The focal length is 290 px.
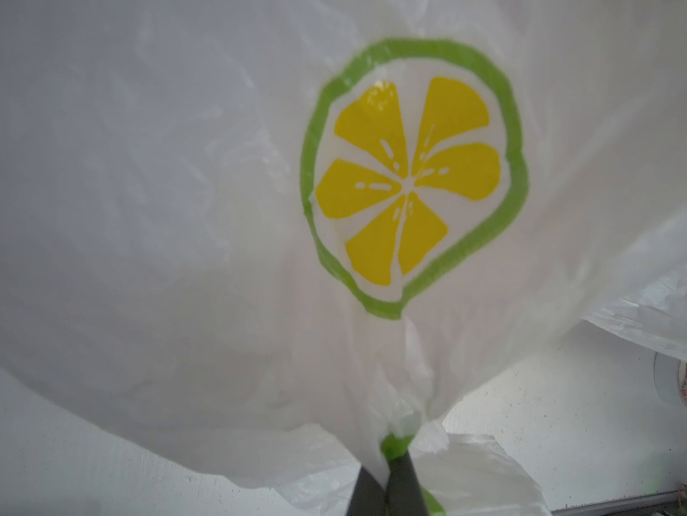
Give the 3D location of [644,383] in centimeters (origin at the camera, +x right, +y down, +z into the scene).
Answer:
(39.9, 15.4, 34.1)

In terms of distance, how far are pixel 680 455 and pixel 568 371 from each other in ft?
0.84

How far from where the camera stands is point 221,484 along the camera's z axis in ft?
0.69

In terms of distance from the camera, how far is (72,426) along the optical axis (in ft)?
0.63

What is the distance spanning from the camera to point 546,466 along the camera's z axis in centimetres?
28.4

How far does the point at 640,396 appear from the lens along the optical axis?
0.34 meters

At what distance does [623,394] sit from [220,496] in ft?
1.50

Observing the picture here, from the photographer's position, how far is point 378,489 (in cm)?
5.9

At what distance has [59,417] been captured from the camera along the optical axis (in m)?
0.19

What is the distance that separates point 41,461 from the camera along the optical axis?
0.19 m

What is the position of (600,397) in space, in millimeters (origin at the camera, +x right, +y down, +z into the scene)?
(311, 157, 316)

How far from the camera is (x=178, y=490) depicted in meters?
0.20

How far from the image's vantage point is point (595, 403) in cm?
31.3

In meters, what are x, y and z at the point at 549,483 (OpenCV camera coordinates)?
(0.223, 0.228, 0.283)

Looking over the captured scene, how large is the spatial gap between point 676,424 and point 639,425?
0.09m
